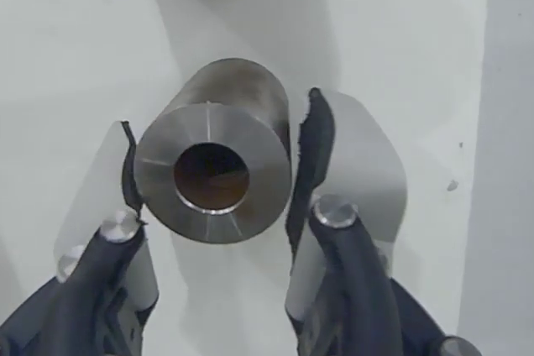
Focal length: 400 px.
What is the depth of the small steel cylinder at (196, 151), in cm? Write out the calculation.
Real size: about 3.4 cm
Endpoints: (136, 151), (290, 151)
Apparent size = 290 - 136 = 154 px
Depth = focal length * real size / apparent size = 400 * 3.4 / 154 = 8.8 cm
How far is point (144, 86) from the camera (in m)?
0.139
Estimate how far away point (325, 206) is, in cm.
8.7
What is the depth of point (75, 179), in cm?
15.7
